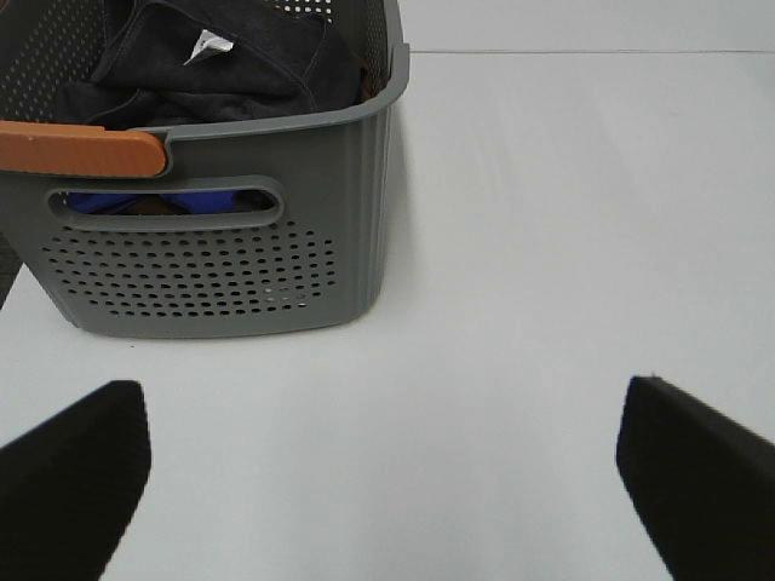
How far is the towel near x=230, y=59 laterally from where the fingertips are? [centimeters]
left by 11.2 centimeters

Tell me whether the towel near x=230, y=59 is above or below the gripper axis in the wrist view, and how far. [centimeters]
up by 5.6 centimeters

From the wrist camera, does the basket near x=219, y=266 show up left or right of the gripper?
left

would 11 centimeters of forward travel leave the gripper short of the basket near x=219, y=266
yes

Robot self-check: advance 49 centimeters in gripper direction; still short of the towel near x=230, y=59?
no

